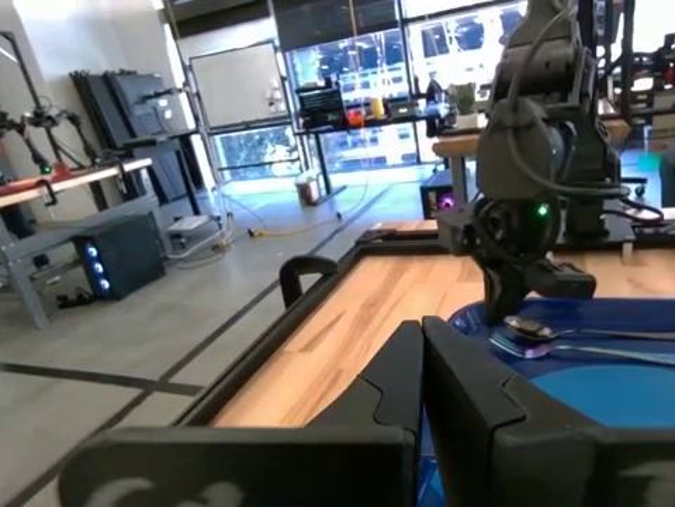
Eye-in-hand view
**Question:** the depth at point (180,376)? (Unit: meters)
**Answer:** 2.20

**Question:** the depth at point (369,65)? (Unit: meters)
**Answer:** 4.50

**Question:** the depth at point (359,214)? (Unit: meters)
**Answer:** 4.12

